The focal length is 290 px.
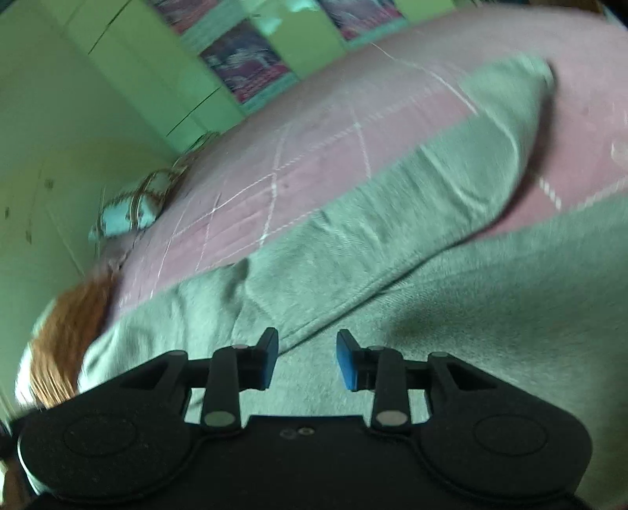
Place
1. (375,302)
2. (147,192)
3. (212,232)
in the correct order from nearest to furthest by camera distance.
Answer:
(375,302) → (212,232) → (147,192)

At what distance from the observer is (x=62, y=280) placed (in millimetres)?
880

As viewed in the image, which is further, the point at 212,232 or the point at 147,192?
the point at 147,192

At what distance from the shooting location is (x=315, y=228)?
294mm

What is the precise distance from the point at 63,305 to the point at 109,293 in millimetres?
150

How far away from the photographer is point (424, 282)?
18.1cm

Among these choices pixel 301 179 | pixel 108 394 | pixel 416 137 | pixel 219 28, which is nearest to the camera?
pixel 108 394

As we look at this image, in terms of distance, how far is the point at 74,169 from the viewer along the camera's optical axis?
1.028 metres

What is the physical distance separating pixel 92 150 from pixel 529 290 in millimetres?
1738

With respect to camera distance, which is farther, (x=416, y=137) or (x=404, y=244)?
(x=416, y=137)

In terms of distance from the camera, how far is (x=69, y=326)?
21.54 inches

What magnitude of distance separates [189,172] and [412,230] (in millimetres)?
1059

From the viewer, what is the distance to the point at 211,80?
56.75 inches

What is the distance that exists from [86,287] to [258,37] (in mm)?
1509

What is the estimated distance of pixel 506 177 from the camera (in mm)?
193

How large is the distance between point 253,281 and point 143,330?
0.216 meters

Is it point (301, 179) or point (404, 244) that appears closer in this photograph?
point (404, 244)

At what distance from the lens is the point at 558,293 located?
0.384 ft

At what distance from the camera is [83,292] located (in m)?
0.631

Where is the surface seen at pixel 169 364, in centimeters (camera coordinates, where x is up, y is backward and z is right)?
(-3.1, -8.2, -4.4)

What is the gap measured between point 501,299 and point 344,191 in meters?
0.213

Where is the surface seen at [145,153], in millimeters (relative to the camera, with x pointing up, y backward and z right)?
(689, -1495, -995)

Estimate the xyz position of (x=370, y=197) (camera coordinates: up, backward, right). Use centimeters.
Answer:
(6.8, -28.1, 6.0)
